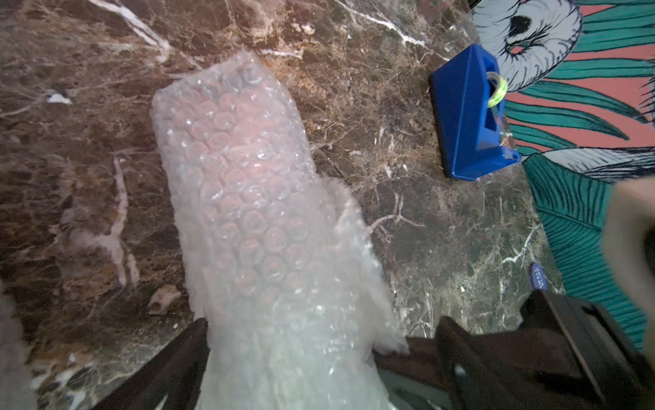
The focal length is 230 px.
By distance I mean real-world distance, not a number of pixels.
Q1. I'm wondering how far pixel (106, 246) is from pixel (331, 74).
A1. ~8.9 inches

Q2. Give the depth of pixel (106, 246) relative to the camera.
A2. ~5.0 inches

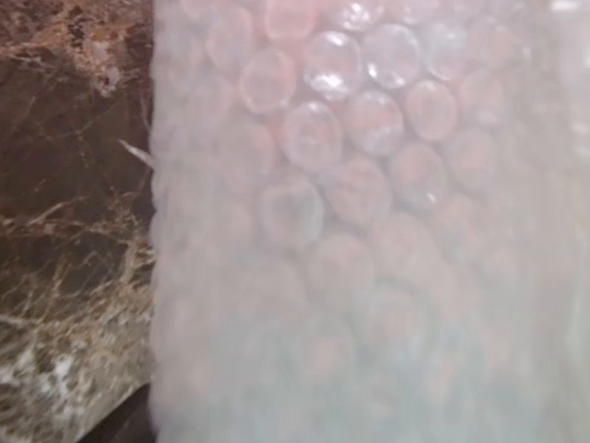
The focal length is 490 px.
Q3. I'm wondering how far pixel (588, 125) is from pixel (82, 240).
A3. ~6.5 inches

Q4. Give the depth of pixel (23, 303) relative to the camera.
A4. ~6.7 inches

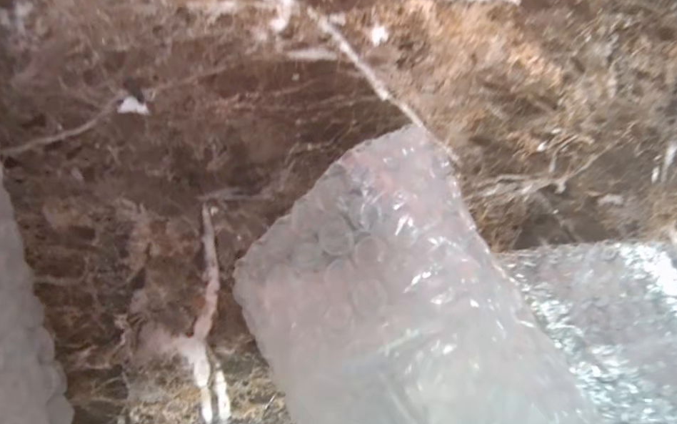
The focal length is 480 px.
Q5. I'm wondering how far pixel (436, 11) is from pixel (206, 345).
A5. ~6.5 inches

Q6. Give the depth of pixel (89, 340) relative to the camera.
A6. ~6.5 inches

